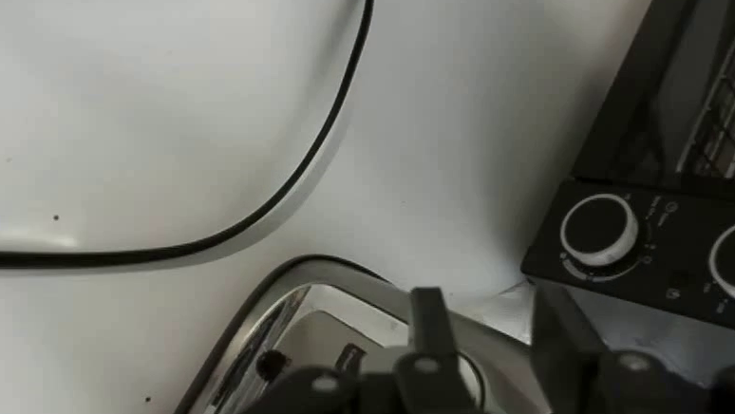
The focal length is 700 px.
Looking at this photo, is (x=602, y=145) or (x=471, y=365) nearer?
(x=471, y=365)

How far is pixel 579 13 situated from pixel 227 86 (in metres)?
0.260

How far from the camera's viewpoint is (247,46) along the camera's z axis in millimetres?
342

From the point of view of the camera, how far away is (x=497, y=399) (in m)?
0.229

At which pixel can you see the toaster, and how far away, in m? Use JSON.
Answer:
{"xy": [314, 334], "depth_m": 0.279}

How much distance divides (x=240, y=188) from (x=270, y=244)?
0.033 metres

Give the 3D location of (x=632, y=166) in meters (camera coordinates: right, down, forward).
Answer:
(0.161, -0.024, 0.425)

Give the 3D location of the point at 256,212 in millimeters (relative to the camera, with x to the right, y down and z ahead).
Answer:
(-55, 3, 349)

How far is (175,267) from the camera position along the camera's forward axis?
32.8cm

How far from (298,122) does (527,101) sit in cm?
16.9

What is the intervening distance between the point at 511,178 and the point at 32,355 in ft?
0.970

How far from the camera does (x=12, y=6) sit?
283 millimetres

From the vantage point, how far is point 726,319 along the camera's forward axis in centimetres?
34.4

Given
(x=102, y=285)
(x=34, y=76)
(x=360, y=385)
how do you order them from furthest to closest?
1. (x=102, y=285)
2. (x=34, y=76)
3. (x=360, y=385)

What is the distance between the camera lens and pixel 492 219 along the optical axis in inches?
17.53

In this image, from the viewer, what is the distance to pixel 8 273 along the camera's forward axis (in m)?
0.288

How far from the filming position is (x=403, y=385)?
0.120 m

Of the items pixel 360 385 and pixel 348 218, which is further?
pixel 348 218
